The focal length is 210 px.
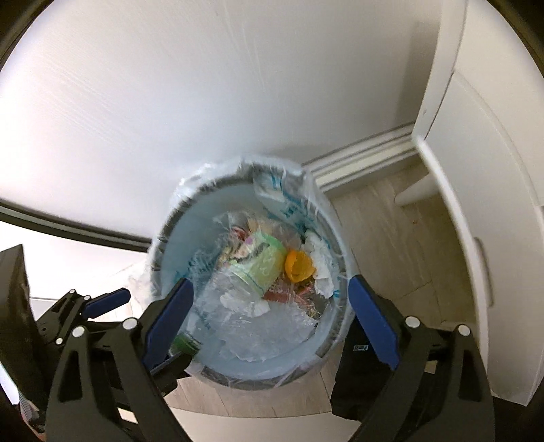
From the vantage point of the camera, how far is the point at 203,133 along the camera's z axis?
0.902 ft

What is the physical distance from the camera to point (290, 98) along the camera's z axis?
25.7 centimetres

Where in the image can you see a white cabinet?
(476, 169)

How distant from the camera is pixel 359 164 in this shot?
436 mm

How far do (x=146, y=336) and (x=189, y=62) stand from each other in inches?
9.53

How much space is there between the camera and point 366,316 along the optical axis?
0.086 meters

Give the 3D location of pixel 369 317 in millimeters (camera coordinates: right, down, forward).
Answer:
(47, 43, 83)

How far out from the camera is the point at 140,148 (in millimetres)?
249

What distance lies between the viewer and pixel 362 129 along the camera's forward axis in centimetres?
36.2

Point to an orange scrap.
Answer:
(298, 265)

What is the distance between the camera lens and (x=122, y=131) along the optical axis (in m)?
0.207

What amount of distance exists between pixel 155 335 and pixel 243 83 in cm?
26.4

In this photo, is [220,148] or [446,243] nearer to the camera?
[220,148]

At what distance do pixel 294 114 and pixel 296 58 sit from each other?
0.101m

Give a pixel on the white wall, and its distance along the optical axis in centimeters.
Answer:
[203,101], 22.3 centimeters

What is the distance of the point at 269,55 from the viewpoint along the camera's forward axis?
0.600 ft

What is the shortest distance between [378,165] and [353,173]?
0.240 ft

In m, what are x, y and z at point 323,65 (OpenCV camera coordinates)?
(0.071, -0.209, 0.210)

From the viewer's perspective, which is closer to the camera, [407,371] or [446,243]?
[407,371]

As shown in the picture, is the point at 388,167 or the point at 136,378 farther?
the point at 388,167
